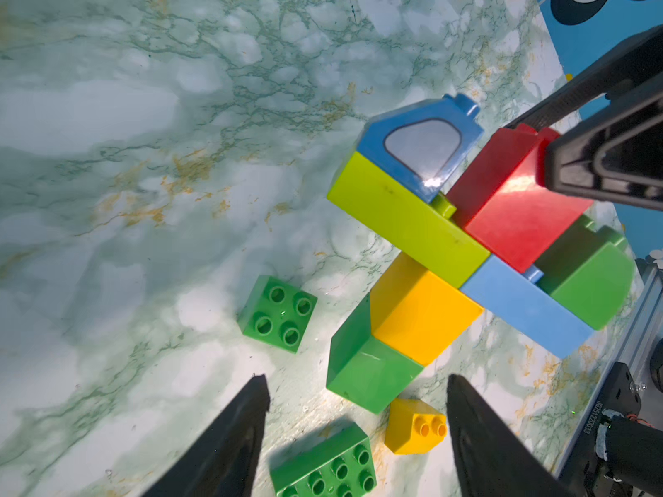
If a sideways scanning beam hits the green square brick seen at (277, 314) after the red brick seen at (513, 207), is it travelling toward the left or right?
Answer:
left
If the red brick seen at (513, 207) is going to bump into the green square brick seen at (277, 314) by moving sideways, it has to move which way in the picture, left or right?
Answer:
left
